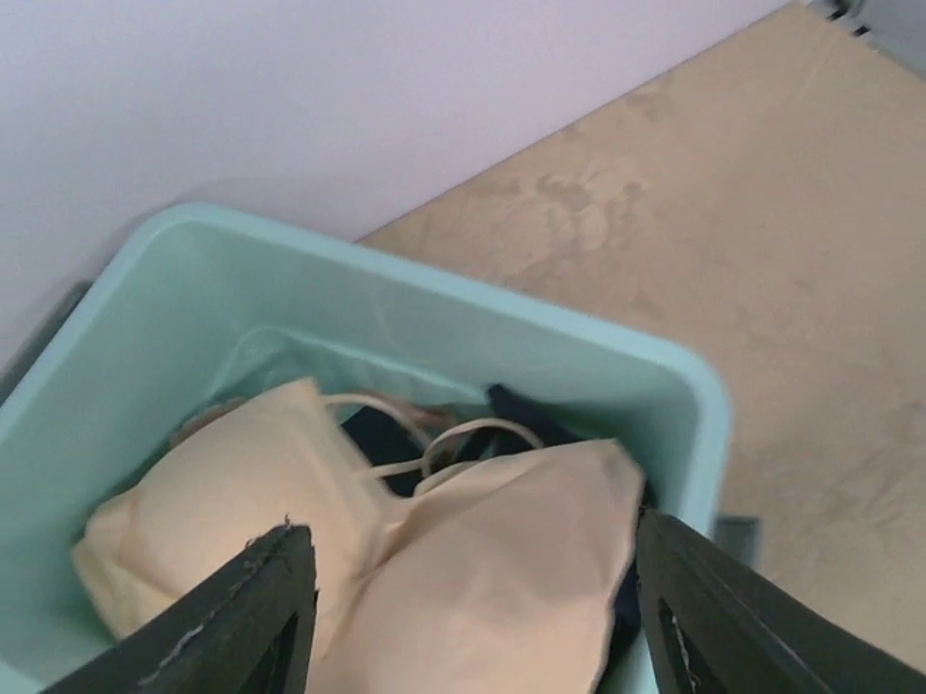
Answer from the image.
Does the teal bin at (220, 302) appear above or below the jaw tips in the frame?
above
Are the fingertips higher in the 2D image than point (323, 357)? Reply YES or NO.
NO
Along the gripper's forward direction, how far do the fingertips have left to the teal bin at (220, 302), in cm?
23.9 cm
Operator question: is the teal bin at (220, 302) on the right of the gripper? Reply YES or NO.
NO
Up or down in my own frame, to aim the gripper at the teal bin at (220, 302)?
down
